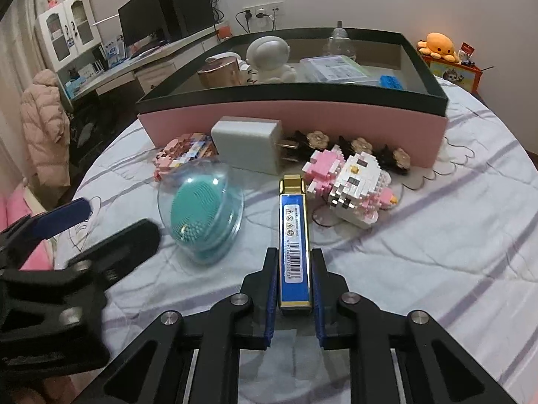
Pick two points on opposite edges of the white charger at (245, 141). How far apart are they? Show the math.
Real span ≈ 4.0 cm
Edge pixels: (243, 169), (248, 117)
Span in the image = √((248 − 243)² + (169 − 117)²) = 52 px
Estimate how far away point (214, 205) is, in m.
0.127
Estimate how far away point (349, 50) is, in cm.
26.5
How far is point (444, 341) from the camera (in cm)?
4.8
